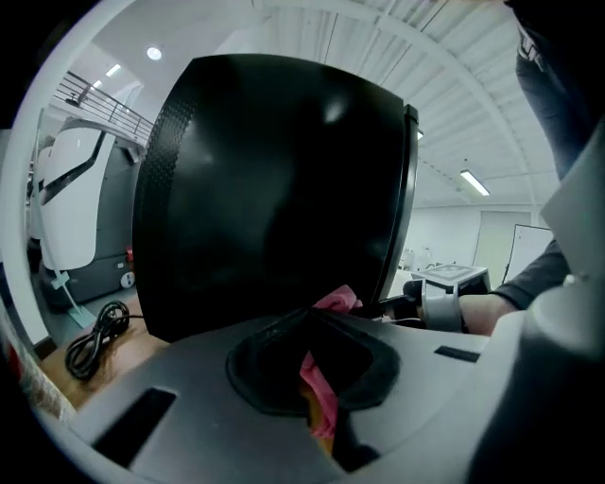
Assess if the spot at pixel (430, 214) is at a larger distance from the camera than the spot at pixel (425, 151). Write 1 for yes and 0 for no.
Answer:
1
Going by depth from the camera, is the spot at pixel (434, 190) the nearer one relative to the spot at pixel (423, 171)? Write 1 for yes and 0 for no.
Answer:
0
